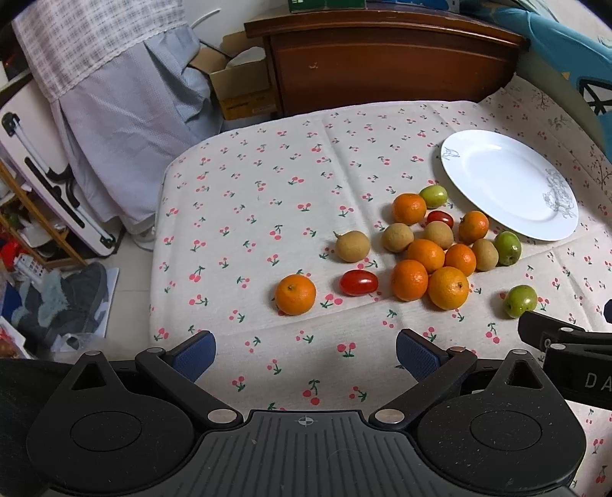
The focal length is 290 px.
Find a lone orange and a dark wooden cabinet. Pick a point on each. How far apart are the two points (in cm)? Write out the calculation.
Lone orange: at (295, 293), depth ≈ 21.5 cm
Dark wooden cabinet: at (383, 57), depth ≈ 36.6 cm
Offset across the image ≈ 38.5 cm
Depth offset = 36.6 − 21.5 = 15.1 cm
Distance = √(offset across the image² + depth offset²) = √(38.5² + 15.1²) = 41.4 cm
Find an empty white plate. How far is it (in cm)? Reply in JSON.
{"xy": [509, 183], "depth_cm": 28.3}
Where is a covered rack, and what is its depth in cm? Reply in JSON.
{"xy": [96, 76], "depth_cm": 34.4}
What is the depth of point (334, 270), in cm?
24.9
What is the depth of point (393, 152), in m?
0.334
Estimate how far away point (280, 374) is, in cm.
20.3
